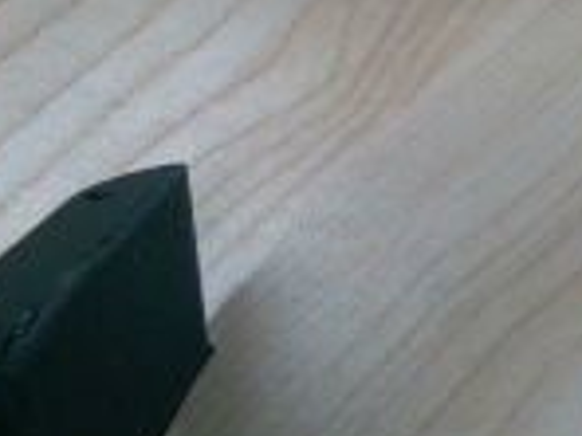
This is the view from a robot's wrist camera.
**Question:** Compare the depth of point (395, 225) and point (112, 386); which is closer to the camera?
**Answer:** point (112, 386)

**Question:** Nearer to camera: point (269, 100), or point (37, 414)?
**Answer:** point (37, 414)

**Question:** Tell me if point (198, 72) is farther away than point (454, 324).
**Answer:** Yes

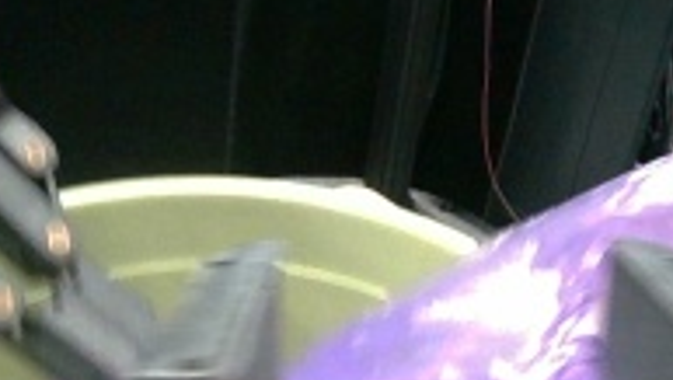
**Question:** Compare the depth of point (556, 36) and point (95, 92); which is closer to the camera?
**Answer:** point (95, 92)

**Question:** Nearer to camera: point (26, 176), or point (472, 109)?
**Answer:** point (26, 176)

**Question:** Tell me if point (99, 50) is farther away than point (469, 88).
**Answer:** No

